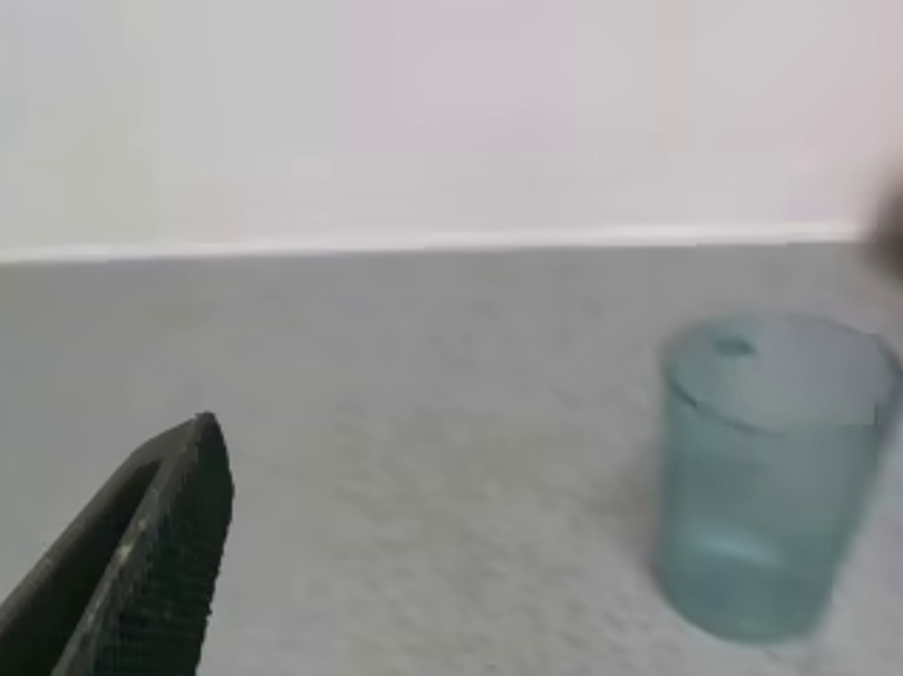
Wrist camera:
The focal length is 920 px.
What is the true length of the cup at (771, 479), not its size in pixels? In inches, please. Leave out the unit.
5
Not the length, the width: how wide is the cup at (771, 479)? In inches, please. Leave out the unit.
3
